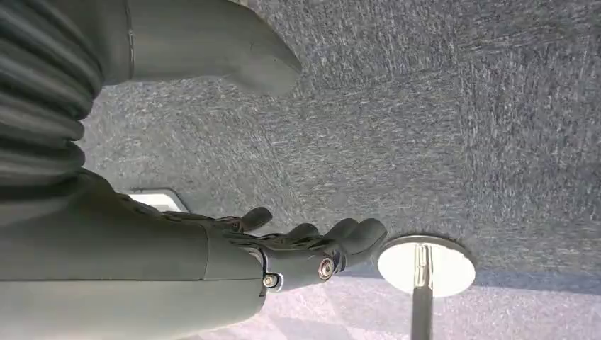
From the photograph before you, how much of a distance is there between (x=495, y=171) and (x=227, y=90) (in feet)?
2.329

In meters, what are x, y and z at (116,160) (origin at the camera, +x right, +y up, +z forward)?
(-0.682, 0.043, 1.126)

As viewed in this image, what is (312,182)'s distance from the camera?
94.8cm

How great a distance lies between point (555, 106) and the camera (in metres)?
0.622

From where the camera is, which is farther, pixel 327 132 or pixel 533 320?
pixel 533 320

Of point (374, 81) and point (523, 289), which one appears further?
point (523, 289)

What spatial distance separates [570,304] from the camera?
1.021 m

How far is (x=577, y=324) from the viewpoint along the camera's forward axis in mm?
1080

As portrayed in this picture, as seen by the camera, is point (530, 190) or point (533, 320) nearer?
point (530, 190)

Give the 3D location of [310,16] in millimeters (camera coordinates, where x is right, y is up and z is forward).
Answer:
(20, 321, 629)

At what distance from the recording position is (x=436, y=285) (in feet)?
3.477

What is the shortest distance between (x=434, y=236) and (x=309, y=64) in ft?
2.169

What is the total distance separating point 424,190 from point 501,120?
26.9 cm

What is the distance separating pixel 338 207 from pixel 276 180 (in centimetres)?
21.7

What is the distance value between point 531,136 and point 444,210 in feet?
0.988

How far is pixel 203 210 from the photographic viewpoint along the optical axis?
1.198m

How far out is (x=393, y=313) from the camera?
1.377 m

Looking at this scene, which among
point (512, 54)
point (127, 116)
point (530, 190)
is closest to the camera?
point (512, 54)

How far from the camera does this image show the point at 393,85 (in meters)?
0.681

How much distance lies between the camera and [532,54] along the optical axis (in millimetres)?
571

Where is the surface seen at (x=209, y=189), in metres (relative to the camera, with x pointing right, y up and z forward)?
(-0.329, -0.063, 1.103)

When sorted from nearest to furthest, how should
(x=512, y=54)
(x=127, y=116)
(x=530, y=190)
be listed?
(x=512, y=54)
(x=530, y=190)
(x=127, y=116)

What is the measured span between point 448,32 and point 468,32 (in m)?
0.035
